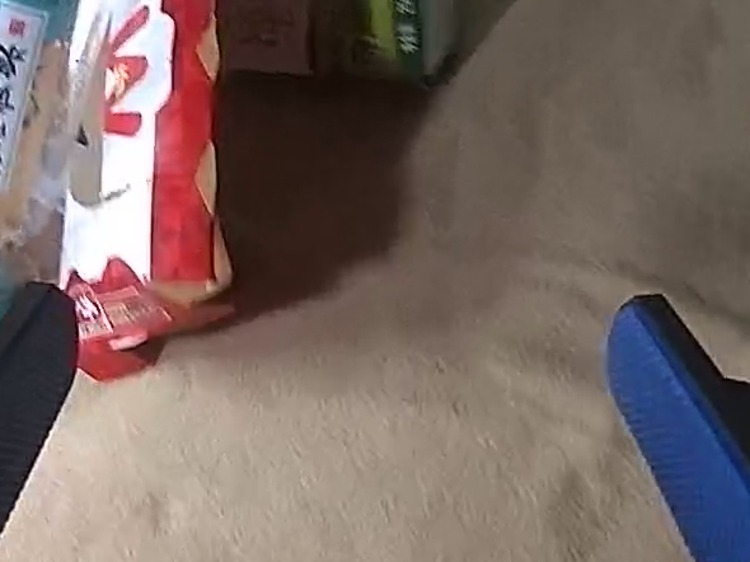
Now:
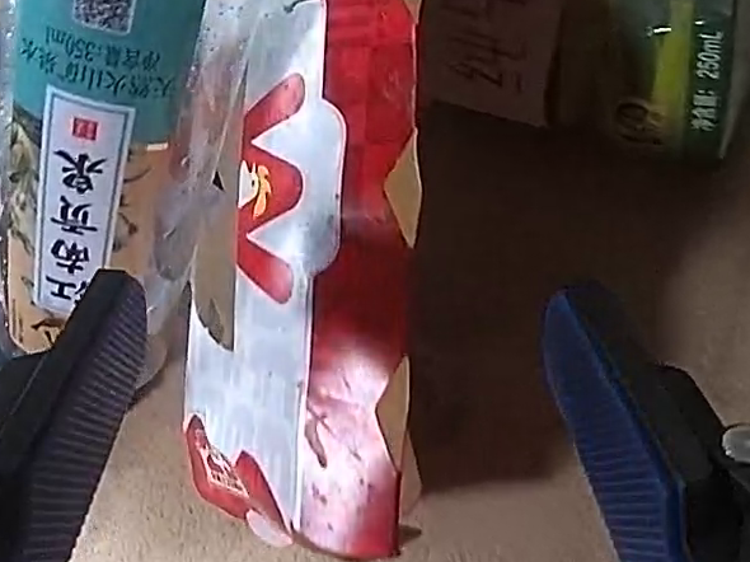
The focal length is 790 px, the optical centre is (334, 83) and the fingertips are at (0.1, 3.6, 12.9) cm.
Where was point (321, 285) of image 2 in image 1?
[161, 118]
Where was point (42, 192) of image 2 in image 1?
out of view
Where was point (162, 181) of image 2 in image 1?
[58, 75]
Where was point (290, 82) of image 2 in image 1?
[139, 10]
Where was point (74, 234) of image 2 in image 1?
out of view
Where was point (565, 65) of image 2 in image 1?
[317, 23]
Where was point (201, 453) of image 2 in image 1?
[74, 309]
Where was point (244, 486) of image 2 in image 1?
[108, 324]
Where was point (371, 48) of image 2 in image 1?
out of view
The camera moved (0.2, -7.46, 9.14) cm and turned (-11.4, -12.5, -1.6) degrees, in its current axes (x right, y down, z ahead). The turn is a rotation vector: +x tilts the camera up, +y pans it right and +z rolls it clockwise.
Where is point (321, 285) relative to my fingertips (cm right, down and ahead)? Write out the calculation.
Same point in image 1: (161, 118)
Lens distortion: small
Without the rotation = (161, 118) rotated by (11.4, 12.5, 1.6) degrees = (337, -42)
Shift in y = -42 - 285 = -327 px
Pixels from centre = -42 - 83 = -125 px
Depth = (focal length * move down - pixels from centre * move ahead) / shift = (790 * (-7.46) - (-125) * 9.14) / (-327) = (-5893.4 - (-1142.5)) / (-327) = -4750.9 / (-327) = 14.5 cm
Right of the camera = (x - centre x) * depth / focal length = (321 - 334) * 14.5 / 790 = -0.2 cm
Down from the camera = (y - centre y) * depth / focal length = (285 - 83) * 14.5 / 790 = 3.7 cm
From the fingertips = (right, down, depth) - fingertips = (-0.2, 3.7, 14.5) - (0.1, 3.6, 12.9) = (-0.3, 0.1, 1.6) cm
Is that point where the fingertips would close? maybe
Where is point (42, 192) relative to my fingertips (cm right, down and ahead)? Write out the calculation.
Same point in image 1: out of view, so can't triangulate
Estimated depth ~ 15.7 cm
Right of the camera ~ -6.1 cm
Down from the camera ~ 2.3 cm
From the fingertips = (right, down, depth) - fingertips = (-6.1, 2.3, 15.7) - (0.1, 3.6, 12.9) = (-6.2, -1.3, 2.8) cm
Is that point where the fingertips would close? no
